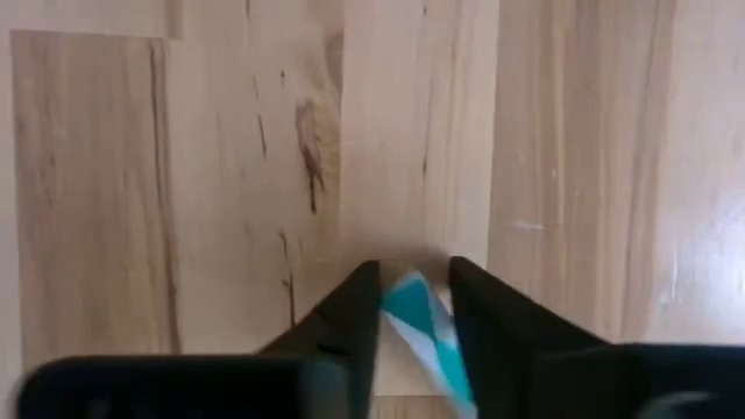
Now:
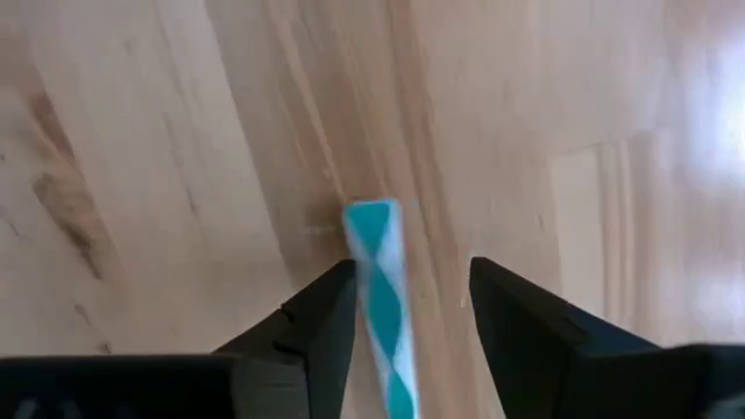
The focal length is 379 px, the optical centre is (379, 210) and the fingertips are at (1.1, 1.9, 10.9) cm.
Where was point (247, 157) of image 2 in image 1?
[489, 132]
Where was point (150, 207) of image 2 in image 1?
[388, 155]
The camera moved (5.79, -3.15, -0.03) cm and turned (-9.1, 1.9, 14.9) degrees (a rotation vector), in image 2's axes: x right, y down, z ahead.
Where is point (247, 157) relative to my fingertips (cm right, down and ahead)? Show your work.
Same point in image 1: (489, 132)
Lens distortion: small
With the camera's turn undone = (489, 132) rotated by (9.1, -1.9, -14.9) degrees = (448, 42)
Disparity in x = 448 - 247 = 201 px
Pixels from centre = 448 - 379 = 69 px
Depth = (focal length * move right - pixels from centre * move ahead) / disparity = (379 * 5.79 - 69 * (-0.03)) / 201 = (2194.41 - (-2.07)) / 201 = 2196.48 / 201 = 10.9 cm
Right of the camera = (x - centre x) * depth / focal length = (247 - 379) * 10.9 / 379 = -3.8 cm
Down from the camera = (y - centre y) * depth / focal length = (157 - 210) * 10.9 / 379 = -1.5 cm
Offset = (right, down, depth) - fingertips = (-3.8, -1.5, 10.9) - (1.1, 1.9, 10.9) = (-4.9, -3.4, 0.0) cm
If I closed now, would that point be between the fingertips? no
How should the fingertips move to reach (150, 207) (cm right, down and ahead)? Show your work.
Same point in image 1: (388, 155)
Lens distortion: small
With the camera's turn undone = (388, 155) rotated by (9.1, -1.9, -14.9) degrees = (353, 93)
Disparity in x = 353 - 150 = 203 px
Pixels from centre = 353 - 379 = -26 px
Depth = (focal length * move right - pixels from centre * move ahead) / disparity = (379 * 5.79 - (-26) * (-0.03)) / 203 = (2194.41 - 0.78) / 203 = 2193.63 / 203 = 10.8 cm
Right of the camera = (x - centre x) * depth / focal length = (150 - 379) * 10.8 / 379 = -6.5 cm
Down from the camera = (y - centre y) * depth / focal length = (207 - 210) * 10.8 / 379 = -0.1 cm
Offset = (right, down, depth) - fingertips = (-6.5, -0.1, 10.8) - (1.1, 1.9, 10.9) = (-7.6, -2.0, -0.1) cm
If I closed now, would that point be between the fingertips? no
